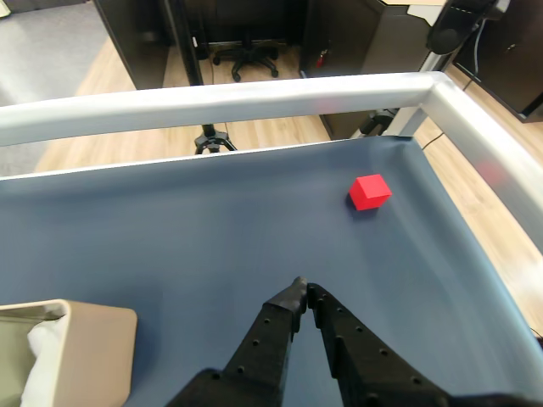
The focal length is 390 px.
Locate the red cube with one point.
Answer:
(369, 192)

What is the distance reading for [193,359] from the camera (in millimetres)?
233

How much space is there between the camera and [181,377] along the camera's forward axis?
22.4 cm

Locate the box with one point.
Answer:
(81, 349)

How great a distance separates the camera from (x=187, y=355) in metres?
0.23

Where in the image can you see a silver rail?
(255, 97)
